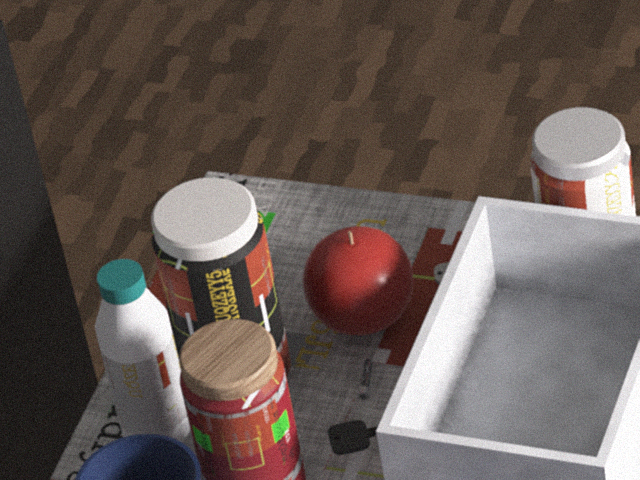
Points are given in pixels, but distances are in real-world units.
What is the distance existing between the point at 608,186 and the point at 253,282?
251mm

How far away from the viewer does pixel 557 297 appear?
202.4 centimetres

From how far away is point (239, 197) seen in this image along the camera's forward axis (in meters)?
1.917

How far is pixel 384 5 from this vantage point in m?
3.693

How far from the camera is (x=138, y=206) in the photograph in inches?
136.64

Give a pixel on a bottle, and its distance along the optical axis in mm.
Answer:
[139, 354], 1910 mm

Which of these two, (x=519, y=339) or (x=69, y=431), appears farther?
(x=69, y=431)

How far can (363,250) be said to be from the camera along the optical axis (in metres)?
1.987

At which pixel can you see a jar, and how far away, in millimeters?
(239, 404), 1832 millimeters

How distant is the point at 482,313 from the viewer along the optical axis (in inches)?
79.32

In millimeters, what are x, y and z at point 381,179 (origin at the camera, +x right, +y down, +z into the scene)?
(73, -71, 3448)

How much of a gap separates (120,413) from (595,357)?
1.059ft

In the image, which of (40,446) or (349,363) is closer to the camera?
(349,363)

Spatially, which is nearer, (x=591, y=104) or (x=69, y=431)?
(x=69, y=431)

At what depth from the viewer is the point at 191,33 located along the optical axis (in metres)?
3.704

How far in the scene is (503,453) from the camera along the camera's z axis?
71.55 inches

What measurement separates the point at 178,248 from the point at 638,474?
0.331 m

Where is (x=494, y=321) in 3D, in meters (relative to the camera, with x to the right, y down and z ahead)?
(0.120, 0.056, 2.015)

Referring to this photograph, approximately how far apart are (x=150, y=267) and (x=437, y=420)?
147.2 cm
